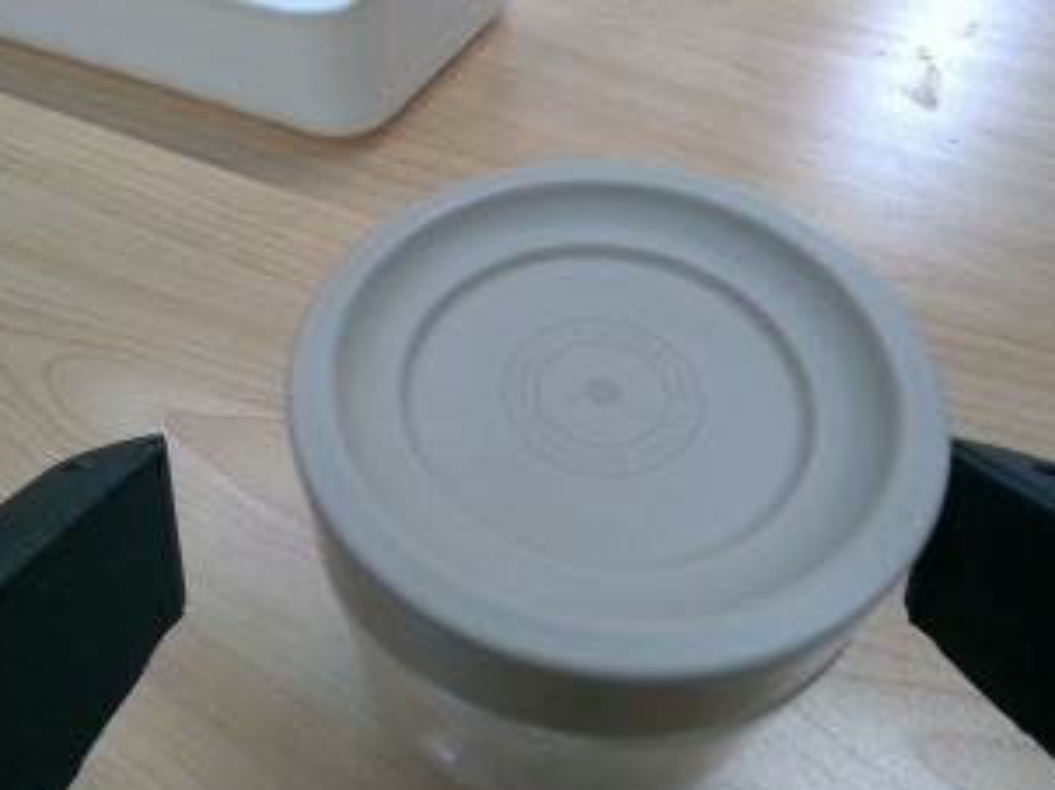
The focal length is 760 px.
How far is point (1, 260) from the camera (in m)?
0.234
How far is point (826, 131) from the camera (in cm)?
26.6
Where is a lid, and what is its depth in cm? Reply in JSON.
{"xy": [620, 424], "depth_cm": 10.0}
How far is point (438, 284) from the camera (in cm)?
11.1
